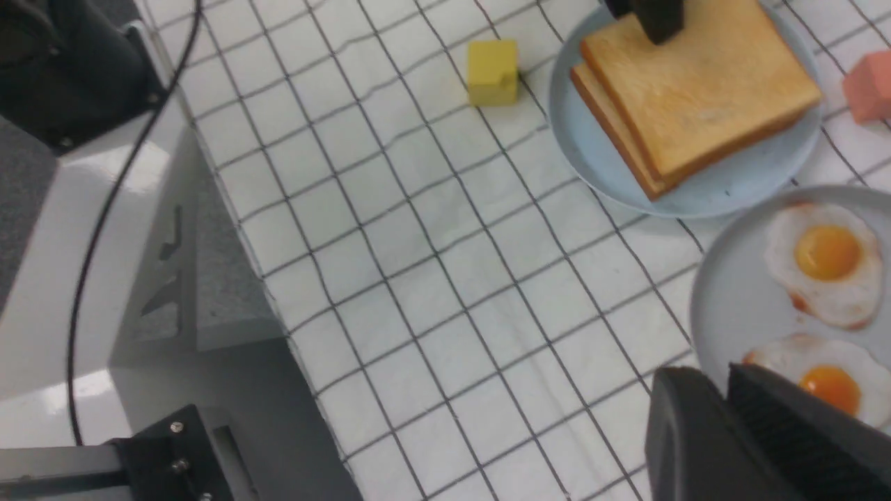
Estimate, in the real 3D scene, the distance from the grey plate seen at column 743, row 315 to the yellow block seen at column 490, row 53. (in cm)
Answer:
Estimated: 25 centimeters.
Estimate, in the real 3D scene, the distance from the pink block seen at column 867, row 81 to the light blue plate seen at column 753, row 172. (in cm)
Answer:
Estimated: 9 centimeters.
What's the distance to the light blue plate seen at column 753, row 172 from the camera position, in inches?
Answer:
Estimated at 17 inches.
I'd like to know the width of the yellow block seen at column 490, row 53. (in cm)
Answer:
I'd estimate 4 centimeters.
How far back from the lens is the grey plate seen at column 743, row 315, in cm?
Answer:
Its depth is about 42 centimeters.
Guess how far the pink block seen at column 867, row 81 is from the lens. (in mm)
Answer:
426 millimeters.
